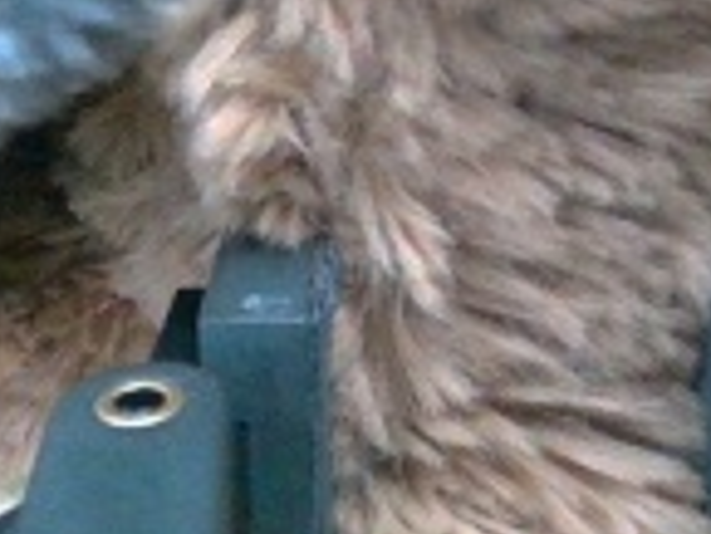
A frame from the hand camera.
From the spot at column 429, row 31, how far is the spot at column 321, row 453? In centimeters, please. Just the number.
3.2
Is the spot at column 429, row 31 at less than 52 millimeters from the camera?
No.
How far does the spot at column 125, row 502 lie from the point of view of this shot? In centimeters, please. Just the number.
6.4
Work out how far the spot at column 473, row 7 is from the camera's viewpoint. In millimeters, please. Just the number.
76
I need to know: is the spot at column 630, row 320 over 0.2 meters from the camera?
No.
